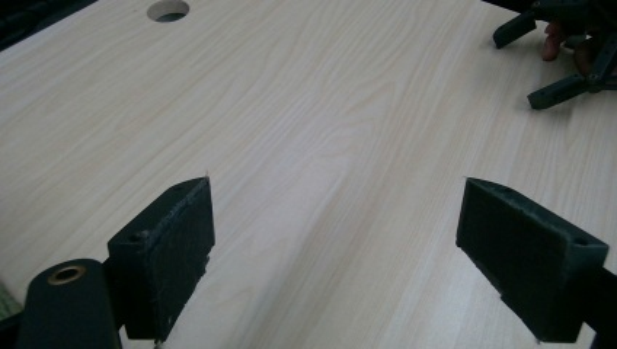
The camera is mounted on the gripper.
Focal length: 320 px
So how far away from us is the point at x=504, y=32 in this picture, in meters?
0.349 m.

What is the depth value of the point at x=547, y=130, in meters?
0.299 m.

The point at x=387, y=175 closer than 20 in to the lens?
Yes.

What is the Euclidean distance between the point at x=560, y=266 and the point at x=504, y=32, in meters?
0.374 m.

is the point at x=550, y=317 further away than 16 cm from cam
No.

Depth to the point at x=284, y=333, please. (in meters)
0.200 m.

